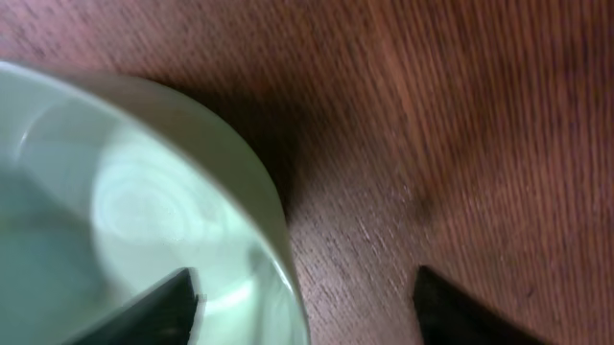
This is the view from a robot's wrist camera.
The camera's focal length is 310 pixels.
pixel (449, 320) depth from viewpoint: 0.070 metres.
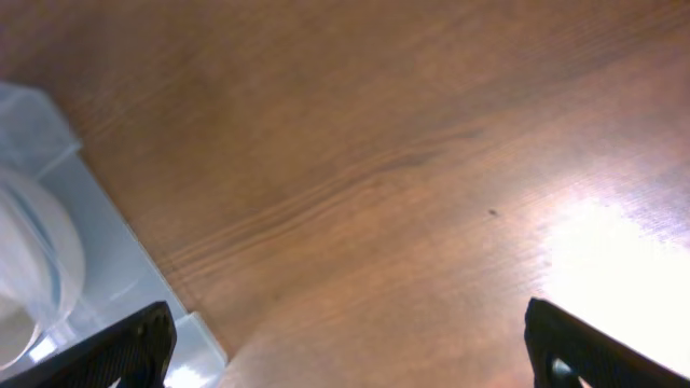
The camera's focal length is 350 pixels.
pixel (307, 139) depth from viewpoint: 0.322 metres.
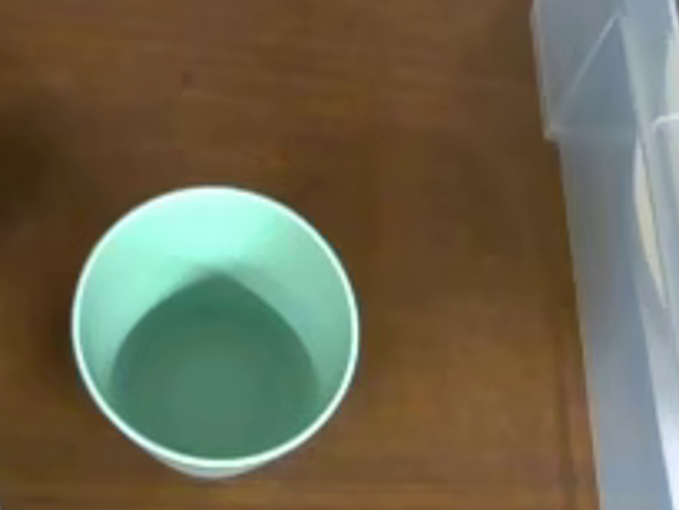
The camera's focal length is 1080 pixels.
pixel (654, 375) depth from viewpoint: 0.344 metres.
